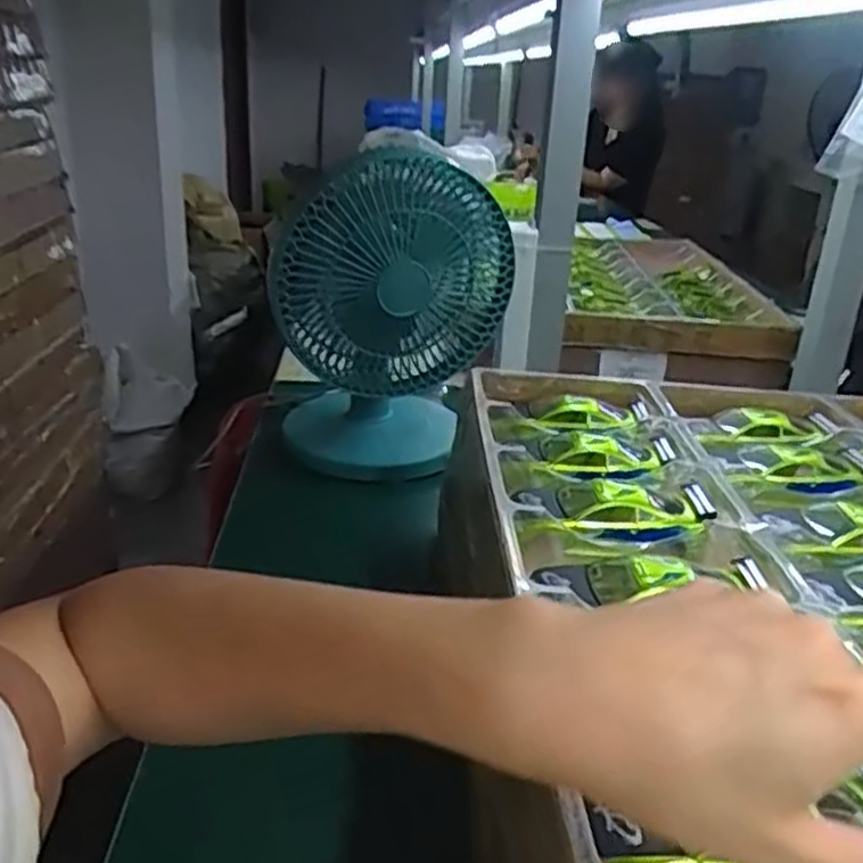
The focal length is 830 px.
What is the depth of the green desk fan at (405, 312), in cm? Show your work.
Opposite edges: (391, 145), (391, 479)
True size ≈ 33.2 cm
Apparent size = 479 − 145 = 334 px
Distance from the camera = focal length × true size / apparent size = 830 × 33.2 / 334 = 82.5 cm
